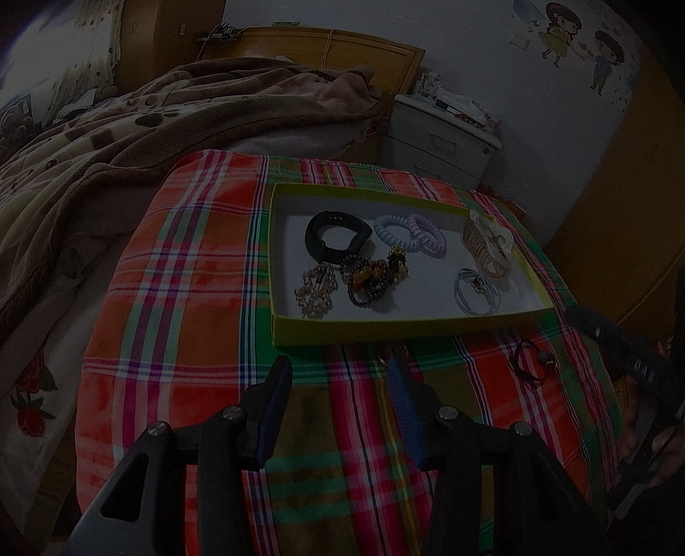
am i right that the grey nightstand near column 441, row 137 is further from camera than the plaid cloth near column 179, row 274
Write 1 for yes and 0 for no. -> 1
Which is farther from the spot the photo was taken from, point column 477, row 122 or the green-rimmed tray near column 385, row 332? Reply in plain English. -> Farther: point column 477, row 122
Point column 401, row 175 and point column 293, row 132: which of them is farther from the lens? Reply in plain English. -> The more distant is point column 293, row 132.
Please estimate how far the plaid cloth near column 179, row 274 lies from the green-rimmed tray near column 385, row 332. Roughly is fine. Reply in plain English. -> Just about 16 cm.
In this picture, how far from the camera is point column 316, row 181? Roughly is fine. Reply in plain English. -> 29 cm, roughly.
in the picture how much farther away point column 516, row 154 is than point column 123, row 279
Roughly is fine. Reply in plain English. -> by 80 cm
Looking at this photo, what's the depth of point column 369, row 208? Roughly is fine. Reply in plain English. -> Close to 26 cm.
